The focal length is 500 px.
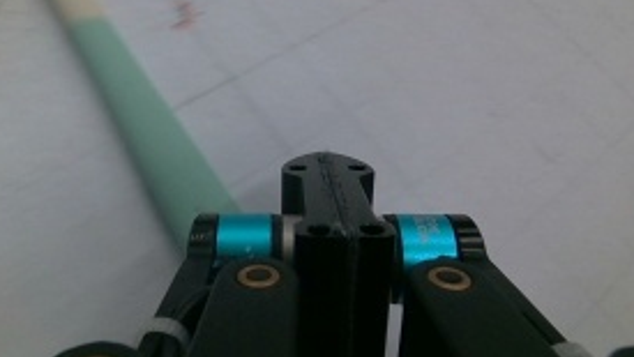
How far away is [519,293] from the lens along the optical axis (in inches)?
2.81

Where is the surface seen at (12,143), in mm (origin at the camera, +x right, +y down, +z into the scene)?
(-69, -8, 107)

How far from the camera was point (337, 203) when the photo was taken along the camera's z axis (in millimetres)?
84

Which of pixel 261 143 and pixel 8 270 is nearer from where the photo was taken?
pixel 8 270

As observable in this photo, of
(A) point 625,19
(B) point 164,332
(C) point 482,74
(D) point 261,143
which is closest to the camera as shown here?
(B) point 164,332

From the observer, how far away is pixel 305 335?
7.8 cm

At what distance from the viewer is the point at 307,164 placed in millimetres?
95

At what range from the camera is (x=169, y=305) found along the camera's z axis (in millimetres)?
71

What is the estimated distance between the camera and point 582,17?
0.547 feet

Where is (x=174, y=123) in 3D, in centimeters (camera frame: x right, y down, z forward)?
(-3.5, -1.3, 11.9)

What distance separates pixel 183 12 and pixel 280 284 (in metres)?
0.093

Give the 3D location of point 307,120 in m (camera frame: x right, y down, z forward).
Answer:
(-0.003, -0.015, 0.128)

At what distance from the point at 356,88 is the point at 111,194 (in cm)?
6.8

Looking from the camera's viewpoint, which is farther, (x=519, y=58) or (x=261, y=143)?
(x=519, y=58)

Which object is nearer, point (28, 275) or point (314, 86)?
point (28, 275)

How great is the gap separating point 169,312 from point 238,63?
0.255 ft

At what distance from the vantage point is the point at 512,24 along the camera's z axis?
0.520 feet

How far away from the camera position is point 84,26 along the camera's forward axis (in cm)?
12.3

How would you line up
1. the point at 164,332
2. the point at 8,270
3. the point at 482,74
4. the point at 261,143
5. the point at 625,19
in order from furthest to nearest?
the point at 625,19 > the point at 482,74 > the point at 261,143 > the point at 8,270 > the point at 164,332

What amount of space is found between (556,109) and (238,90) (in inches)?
3.58

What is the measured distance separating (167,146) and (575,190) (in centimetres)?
10.7

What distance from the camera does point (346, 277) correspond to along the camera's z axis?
0.246 ft

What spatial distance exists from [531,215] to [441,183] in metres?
0.025
